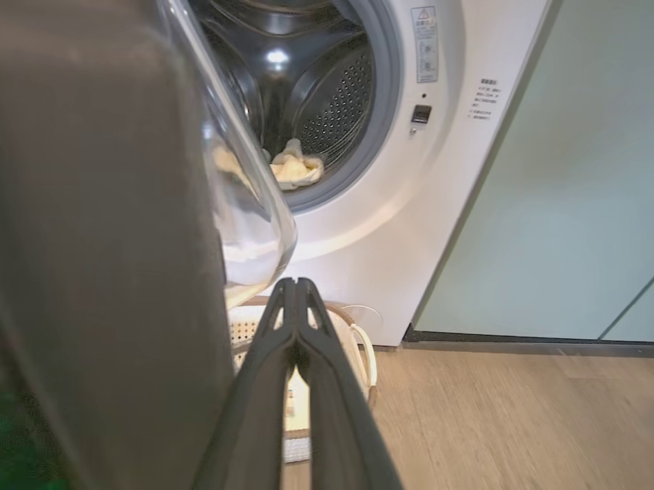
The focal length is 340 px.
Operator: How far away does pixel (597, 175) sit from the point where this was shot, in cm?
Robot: 49 cm
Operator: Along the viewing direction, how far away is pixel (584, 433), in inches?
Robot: 26 in
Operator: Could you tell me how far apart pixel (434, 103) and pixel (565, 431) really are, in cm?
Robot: 65 cm
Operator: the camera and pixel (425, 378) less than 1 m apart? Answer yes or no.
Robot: Yes
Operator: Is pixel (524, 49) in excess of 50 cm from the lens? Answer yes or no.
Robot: No
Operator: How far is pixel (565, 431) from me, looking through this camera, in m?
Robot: 0.65 m
